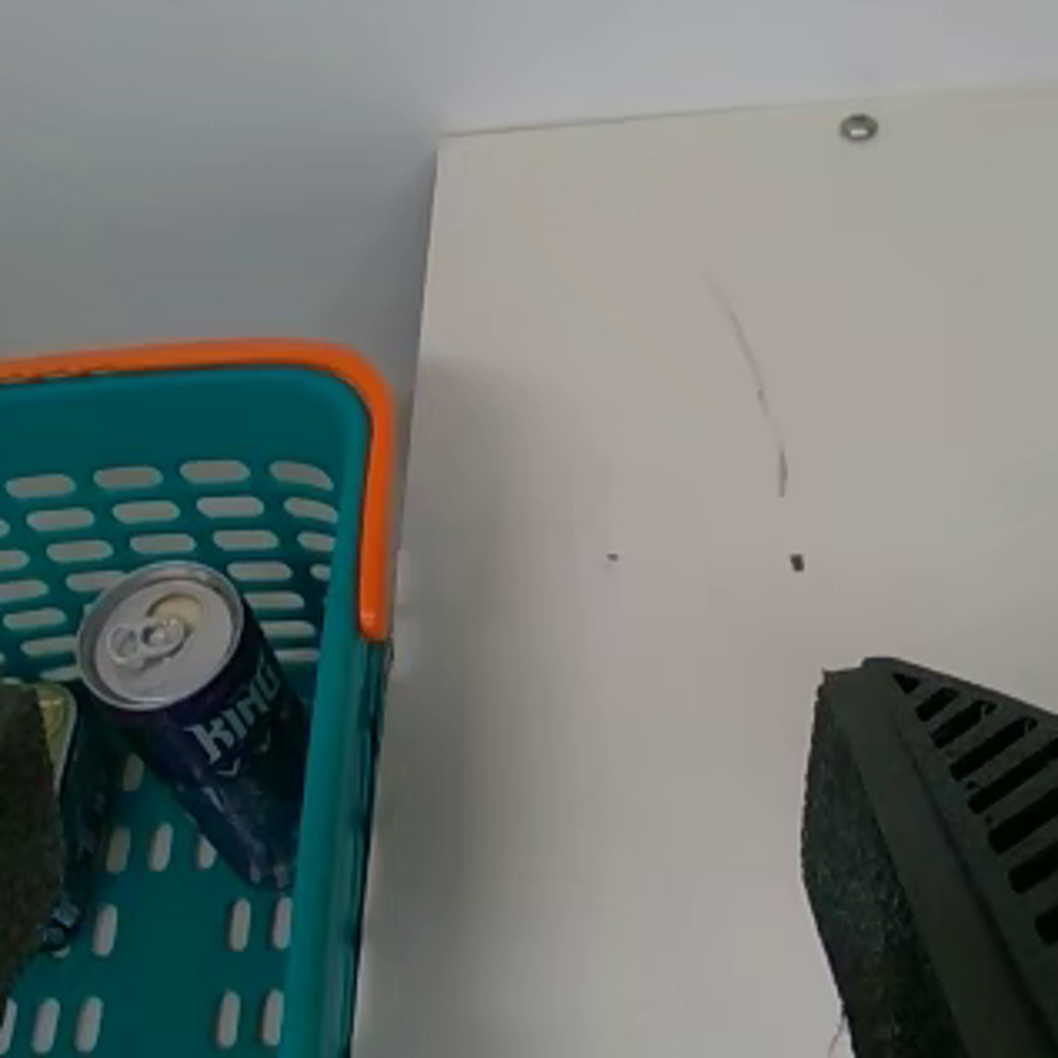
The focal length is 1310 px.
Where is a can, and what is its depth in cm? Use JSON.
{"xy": [178, 669], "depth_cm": 40.4}
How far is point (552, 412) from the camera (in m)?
0.456
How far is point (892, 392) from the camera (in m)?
0.439
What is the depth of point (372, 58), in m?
0.517
